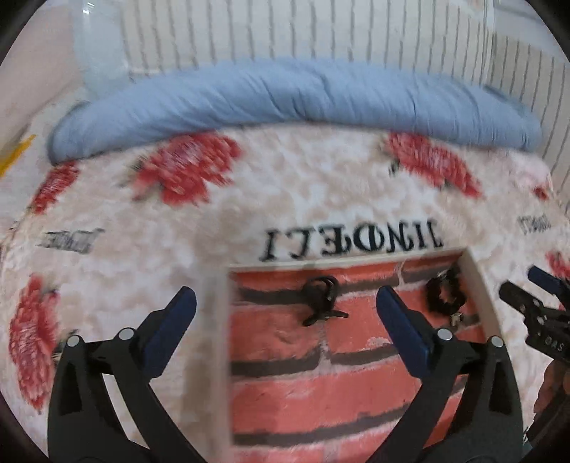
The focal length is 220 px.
Estimate the distance from the camera to the rolled blue quilt at <285, 95>. (Unit: millimetres) Roughly is fine. Leave out the unit.
=> 460
I need to know: is the small charm at <445, 295> over 500 mm from the camera? Return a boolean.
=> false
How much is the distance from the black hair clip at <320, 299> to the rolled blue quilt at <285, 95>, in millimetres? Roughly is fine. Leave out the unit.
=> 462
